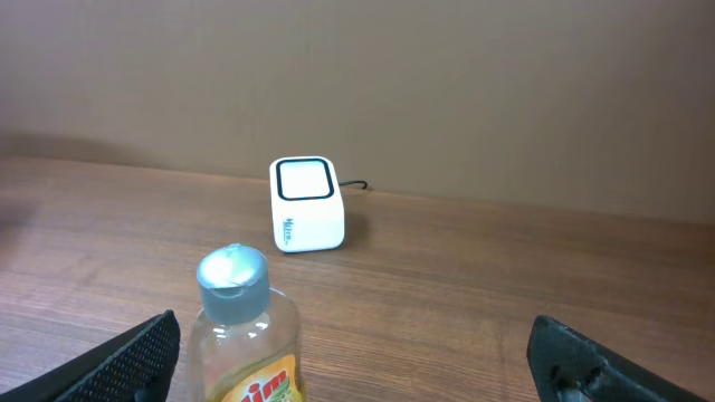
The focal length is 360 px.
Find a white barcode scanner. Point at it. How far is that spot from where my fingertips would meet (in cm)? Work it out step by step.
Where the fingertips would meet: pixel (352, 333), depth ≈ 9.5 cm
White barcode scanner: pixel (306, 200), depth ≈ 46.4 cm
Ahead = object depth − fingertip depth = 46.4 − 9.5 = 36.9 cm
Right of the fingertips ≈ -6.0 cm
Down from the fingertips ≈ -3.4 cm
Distance = √(ahead² + right² + down²) = √(36.9² + (-6.0)² + (-3.4)²) = 37.5 cm
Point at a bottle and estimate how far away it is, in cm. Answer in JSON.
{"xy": [244, 340], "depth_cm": 16.9}
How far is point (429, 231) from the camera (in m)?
0.53
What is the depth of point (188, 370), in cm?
30.4
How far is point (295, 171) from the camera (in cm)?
50.9
